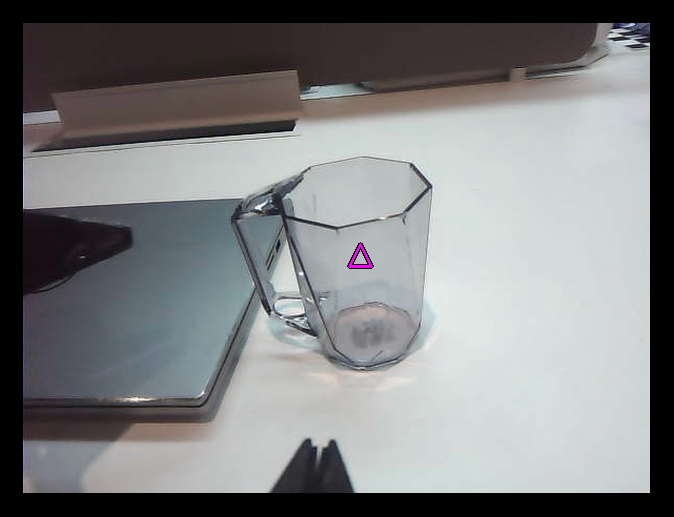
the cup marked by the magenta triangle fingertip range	141 millimeters
